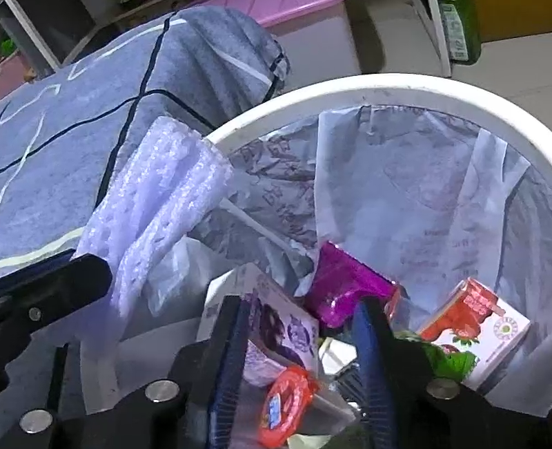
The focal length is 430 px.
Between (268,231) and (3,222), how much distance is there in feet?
0.764

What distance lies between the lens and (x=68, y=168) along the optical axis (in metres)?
0.314

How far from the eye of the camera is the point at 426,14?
1.087 metres

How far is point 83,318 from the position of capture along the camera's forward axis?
0.548 ft

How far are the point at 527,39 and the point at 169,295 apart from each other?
1.194 meters

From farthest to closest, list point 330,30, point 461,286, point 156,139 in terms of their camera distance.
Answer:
point 330,30 > point 461,286 > point 156,139

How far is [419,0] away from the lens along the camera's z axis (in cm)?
114.4

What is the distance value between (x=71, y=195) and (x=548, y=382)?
0.304m

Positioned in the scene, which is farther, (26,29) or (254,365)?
(26,29)

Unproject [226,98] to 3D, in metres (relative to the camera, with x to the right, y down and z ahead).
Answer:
(-0.053, -0.132, 0.432)

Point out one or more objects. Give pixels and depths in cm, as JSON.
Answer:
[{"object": "foam sleeve", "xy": [161, 195], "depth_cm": 16.0}, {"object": "red-and-white carton", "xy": [479, 327], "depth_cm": 21.9}, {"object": "red lid", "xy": [287, 406], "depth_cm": 20.8}, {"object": "magenta wrapper", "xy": [348, 284], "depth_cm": 27.9}]

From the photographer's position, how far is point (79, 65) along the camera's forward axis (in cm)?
50.6

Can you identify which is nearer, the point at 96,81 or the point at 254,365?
the point at 254,365

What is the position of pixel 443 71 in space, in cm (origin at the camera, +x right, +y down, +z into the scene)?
(42.7, -39.0, 98.1)

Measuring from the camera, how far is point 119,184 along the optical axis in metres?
0.161

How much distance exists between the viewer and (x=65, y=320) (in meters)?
0.165

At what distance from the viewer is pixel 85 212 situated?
0.866 ft
